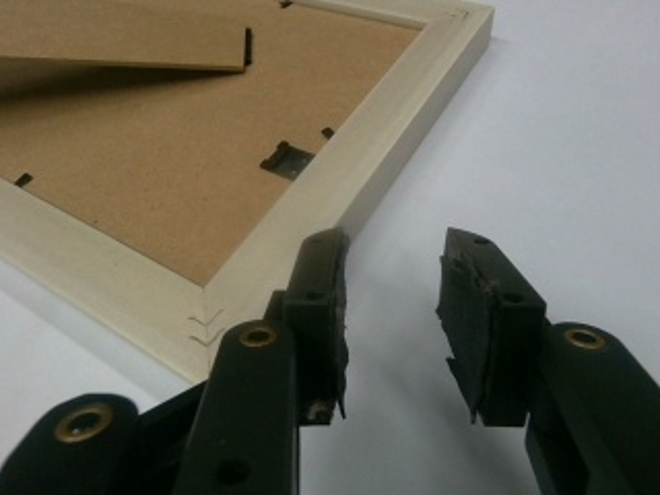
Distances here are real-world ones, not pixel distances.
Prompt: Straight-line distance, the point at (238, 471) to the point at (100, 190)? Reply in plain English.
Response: It comes to 15 centimeters.

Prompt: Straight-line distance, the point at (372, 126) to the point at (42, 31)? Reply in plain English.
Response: It comes to 14 centimeters.

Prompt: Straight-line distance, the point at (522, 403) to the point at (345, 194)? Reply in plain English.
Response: It comes to 9 centimeters.

